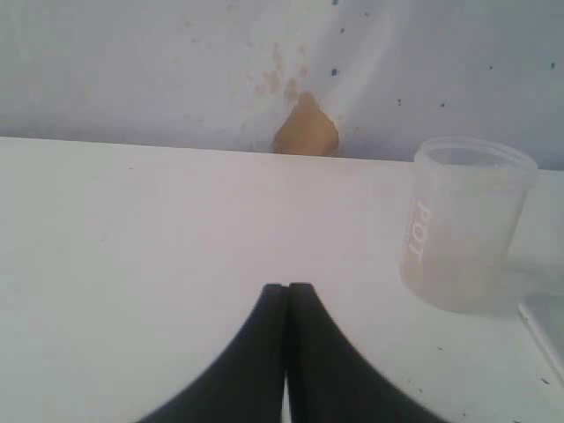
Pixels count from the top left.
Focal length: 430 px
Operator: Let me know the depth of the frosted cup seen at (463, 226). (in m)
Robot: Along the camera's viewing axis, the frosted cup seen at (463, 226) is 0.359 m out.
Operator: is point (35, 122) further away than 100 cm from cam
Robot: No
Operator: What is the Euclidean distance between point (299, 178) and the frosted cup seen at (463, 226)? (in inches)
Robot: Measured point to point, point (299, 178) and the frosted cup seen at (463, 226) are 12.4 in apart.
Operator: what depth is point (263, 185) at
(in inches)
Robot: The depth of point (263, 185) is 24.4 in.
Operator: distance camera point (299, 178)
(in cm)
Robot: Point (299, 178) is at a depth of 64.6 cm.
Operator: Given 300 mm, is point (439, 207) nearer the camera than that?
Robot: No
